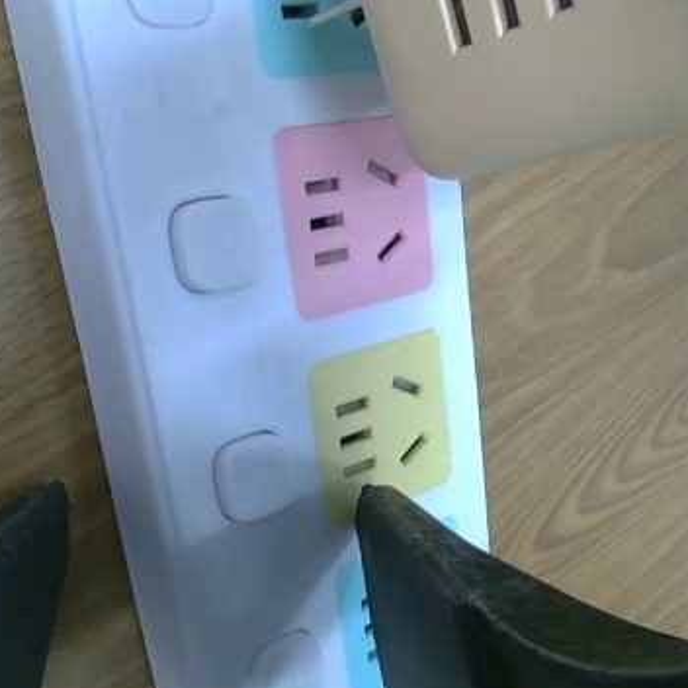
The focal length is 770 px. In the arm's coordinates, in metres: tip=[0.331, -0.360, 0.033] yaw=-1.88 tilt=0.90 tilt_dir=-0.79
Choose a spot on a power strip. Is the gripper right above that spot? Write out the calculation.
Power strip: pixel (264, 258)
Where the gripper would land: (212, 498)
Offset right in the picture ≈ 0.003 m
Offset up in the picture ≈ 0.045 m
Picture right, in the arm's axes = (cos(yaw), sin(yaw)) = (cos(-1.88), sin(-1.88)) = (-0.304, -0.953)
Picture up, in the arm's axes = (-sin(yaw), cos(yaw)) = (0.953, -0.304)
Move = offset right * picture right + offset up * picture up = 0.003 * (-0.304, -0.953) + 0.045 * (0.953, -0.304) = (0.042, -0.017) m
Goal = tip + move = (0.331, -0.360) + (0.042, -0.017) = (0.373, -0.377) m
Length of the move = sqrt(0.042^2 + (-0.017)^2) = 0.045 m
Lined up (within 0.02 m)? 0.045 >= 0.02, so no
